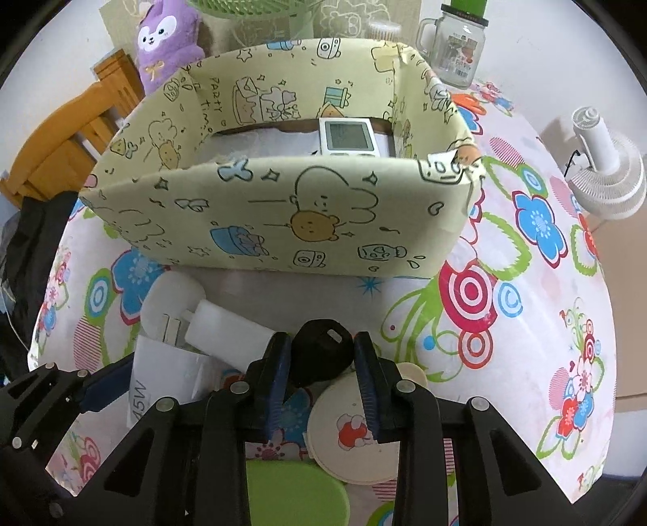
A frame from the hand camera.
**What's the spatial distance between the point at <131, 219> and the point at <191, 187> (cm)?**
5.7 cm

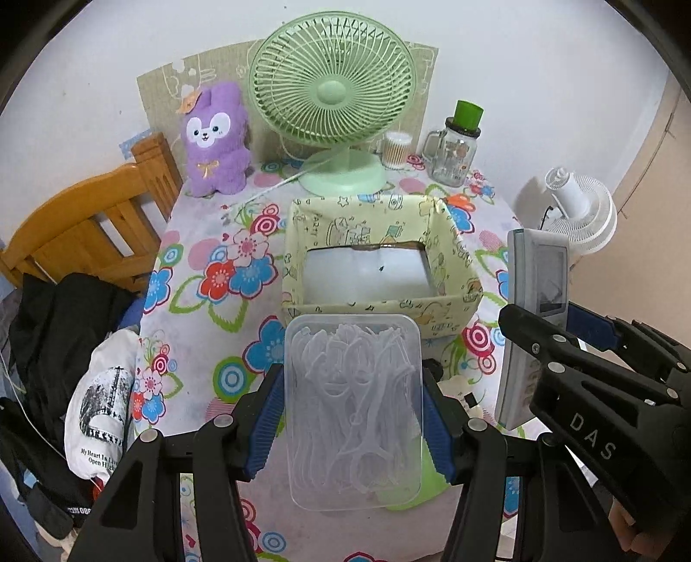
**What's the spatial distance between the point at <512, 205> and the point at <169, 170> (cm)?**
104.1 cm

